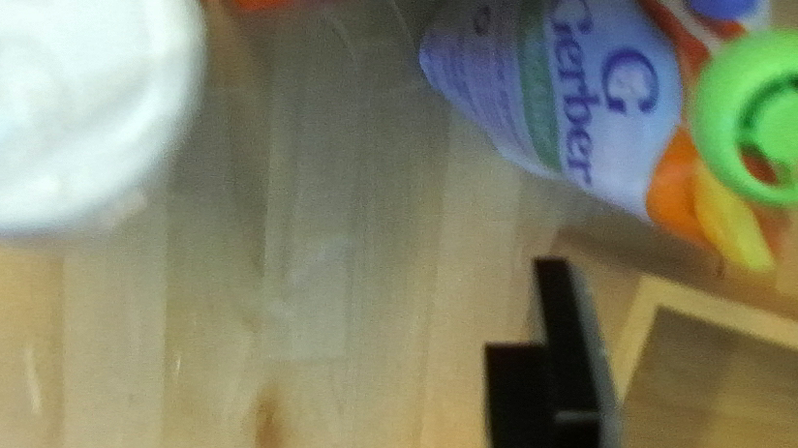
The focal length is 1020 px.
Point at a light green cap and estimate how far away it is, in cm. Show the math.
Position in the image: (778, 102)
Opposite edges: (767, 31), (793, 203)
Size in pixels = √((793 - 767)² + (203 - 31)²) = 174 px
Real size ≈ 3.2 cm
Depth = focal length · real size / size in pixels = 1020 · 3.2 / 174 = 18.8 cm
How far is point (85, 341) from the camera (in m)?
0.29
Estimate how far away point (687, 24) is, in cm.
20.5
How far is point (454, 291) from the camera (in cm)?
33.4
